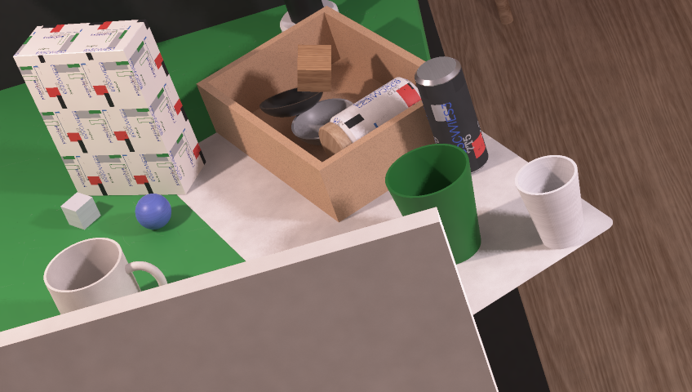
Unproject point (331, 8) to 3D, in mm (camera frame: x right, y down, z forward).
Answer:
(-18, -237, 2293)

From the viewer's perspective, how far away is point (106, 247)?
200.7 cm

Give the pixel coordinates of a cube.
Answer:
[314, 68]

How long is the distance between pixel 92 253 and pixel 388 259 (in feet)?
2.19

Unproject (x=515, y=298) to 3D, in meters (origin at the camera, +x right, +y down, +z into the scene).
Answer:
(0.264, 0.159, 2.822)

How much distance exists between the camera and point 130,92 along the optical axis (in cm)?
211.1

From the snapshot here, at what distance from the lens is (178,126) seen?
7.144ft

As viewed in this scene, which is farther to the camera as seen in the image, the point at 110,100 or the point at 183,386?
the point at 110,100

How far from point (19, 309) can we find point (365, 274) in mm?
777

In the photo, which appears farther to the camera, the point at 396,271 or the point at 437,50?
the point at 437,50

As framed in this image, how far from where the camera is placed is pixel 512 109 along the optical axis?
3799mm

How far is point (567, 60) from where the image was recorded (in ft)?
12.73

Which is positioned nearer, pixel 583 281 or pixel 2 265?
pixel 2 265

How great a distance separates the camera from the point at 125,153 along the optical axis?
7.156 feet

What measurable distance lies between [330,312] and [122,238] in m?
0.75

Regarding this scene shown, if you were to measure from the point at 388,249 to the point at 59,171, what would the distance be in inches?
38.79

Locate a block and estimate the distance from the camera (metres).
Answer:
(81, 211), 2.187 metres

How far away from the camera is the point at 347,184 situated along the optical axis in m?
2.04

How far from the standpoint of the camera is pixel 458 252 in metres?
1.92
